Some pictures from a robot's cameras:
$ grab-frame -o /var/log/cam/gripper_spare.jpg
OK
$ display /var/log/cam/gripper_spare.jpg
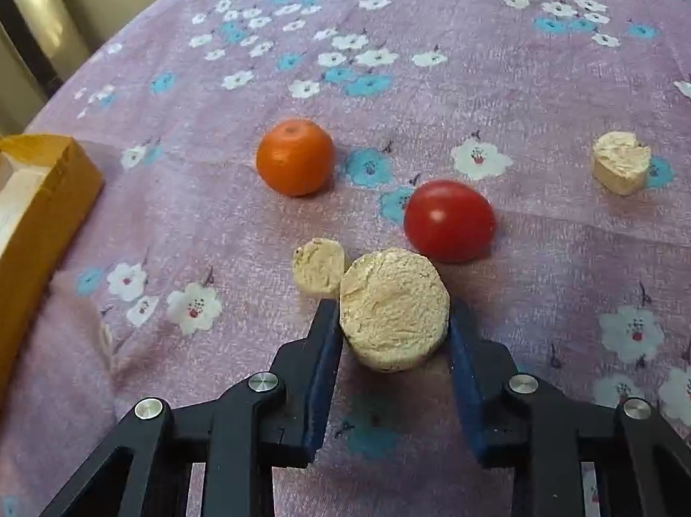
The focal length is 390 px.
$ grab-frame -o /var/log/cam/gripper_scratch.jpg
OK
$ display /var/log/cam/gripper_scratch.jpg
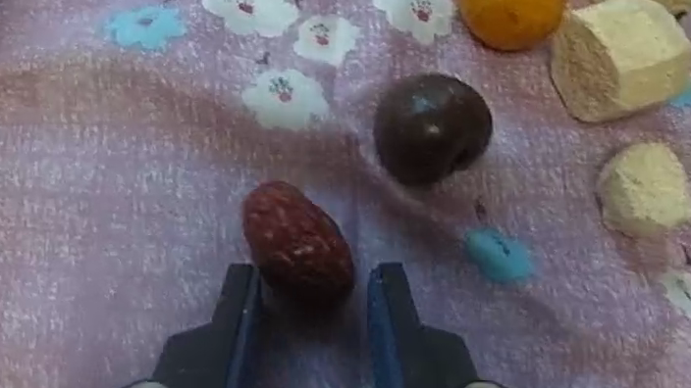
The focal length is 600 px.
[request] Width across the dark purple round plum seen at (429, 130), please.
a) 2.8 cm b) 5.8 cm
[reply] a)
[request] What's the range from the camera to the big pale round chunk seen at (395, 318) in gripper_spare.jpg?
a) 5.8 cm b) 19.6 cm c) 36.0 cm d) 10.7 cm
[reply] d)
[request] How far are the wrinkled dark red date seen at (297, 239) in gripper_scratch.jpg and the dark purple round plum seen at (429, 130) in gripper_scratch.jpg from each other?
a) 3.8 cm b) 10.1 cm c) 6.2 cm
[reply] a)
